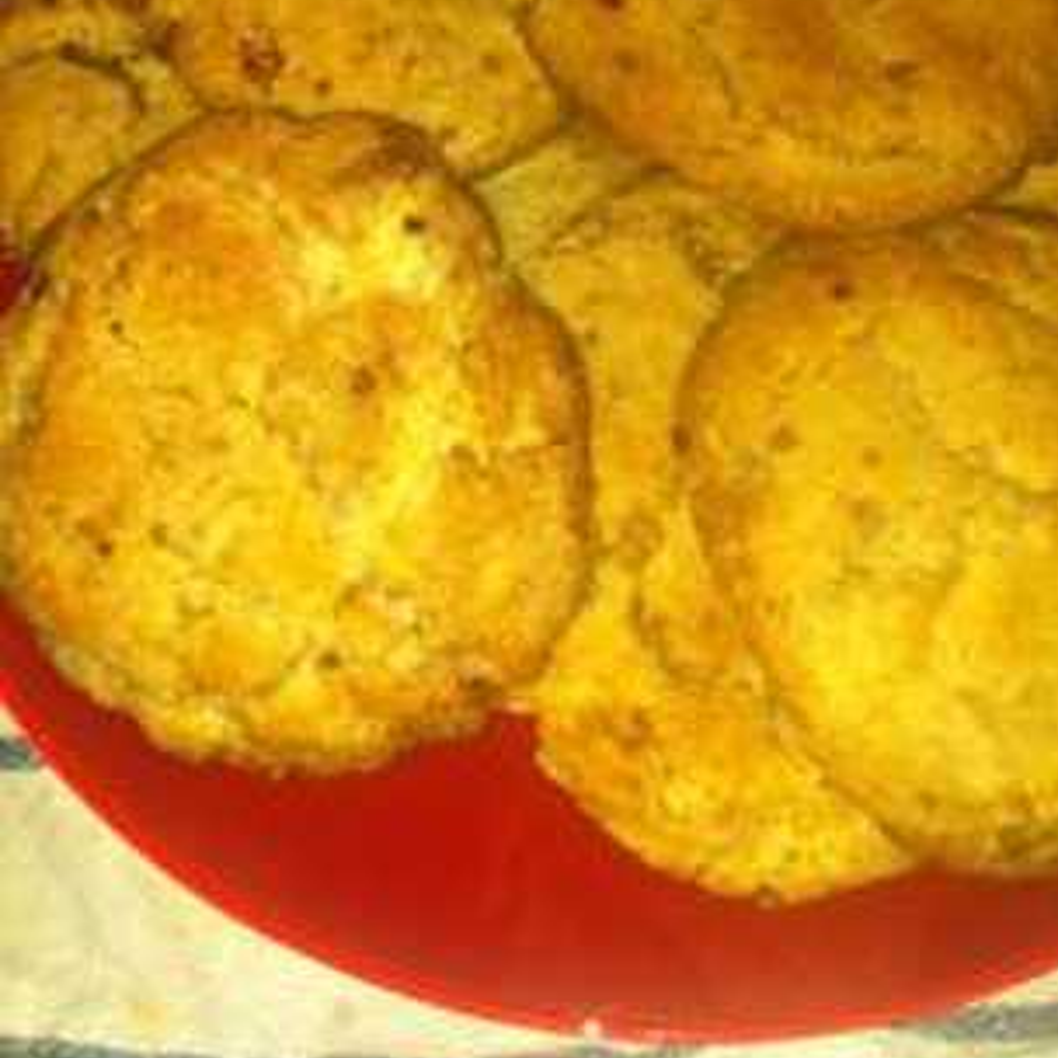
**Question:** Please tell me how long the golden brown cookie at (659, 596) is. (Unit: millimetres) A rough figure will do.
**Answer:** About 105 mm, I think.

